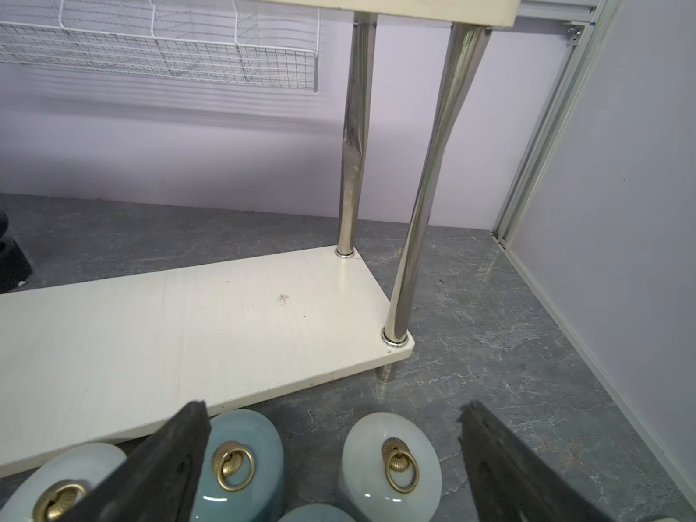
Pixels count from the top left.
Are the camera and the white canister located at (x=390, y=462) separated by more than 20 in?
Nope
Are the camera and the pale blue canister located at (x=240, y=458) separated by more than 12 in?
Nope
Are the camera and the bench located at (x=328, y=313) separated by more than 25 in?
Nope
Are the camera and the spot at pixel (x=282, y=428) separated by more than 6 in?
Yep
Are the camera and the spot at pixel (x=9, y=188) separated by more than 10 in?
Yep
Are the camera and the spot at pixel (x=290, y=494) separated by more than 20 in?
Nope
